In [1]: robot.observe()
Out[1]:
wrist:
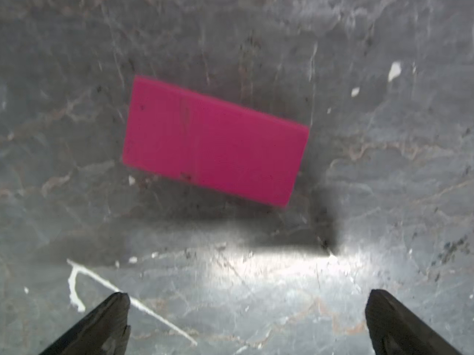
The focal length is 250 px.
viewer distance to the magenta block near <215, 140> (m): 0.091
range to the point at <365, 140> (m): 0.095
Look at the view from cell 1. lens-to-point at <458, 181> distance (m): 0.099
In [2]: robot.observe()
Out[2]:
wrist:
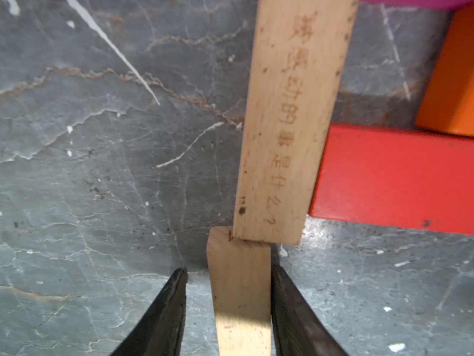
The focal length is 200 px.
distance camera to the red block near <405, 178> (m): 0.065
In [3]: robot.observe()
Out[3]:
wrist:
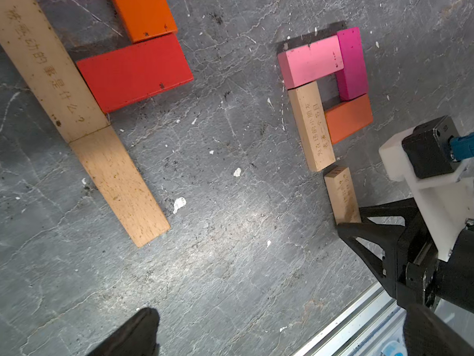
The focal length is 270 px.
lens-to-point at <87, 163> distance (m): 0.180
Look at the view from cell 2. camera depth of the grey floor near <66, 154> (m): 0.079
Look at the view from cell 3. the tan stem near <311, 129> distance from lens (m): 0.235
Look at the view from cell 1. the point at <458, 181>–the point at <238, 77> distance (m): 0.099
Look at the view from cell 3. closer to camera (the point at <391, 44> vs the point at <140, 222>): point at <140, 222>
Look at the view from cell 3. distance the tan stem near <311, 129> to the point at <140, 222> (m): 0.154
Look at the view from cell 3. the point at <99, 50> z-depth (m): 0.186
